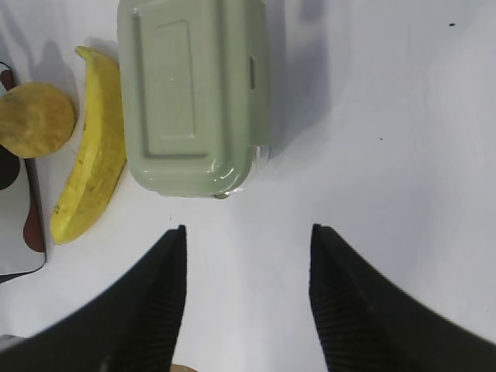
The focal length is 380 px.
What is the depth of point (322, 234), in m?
0.110
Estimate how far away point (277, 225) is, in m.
0.278
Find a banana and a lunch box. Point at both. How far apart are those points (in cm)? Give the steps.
Banana: pixel (94, 151), depth ≈ 31.4 cm
Lunch box: pixel (192, 93), depth ≈ 22.9 cm
Difference across the image ≈ 9.8 cm
Depth difference = 31.4 - 22.9 = 8.5 cm
Straight-line distance = √(difference across the image² + depth difference²) = √(9.8² + 8.5²) = 13.0 cm
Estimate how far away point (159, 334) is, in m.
0.088
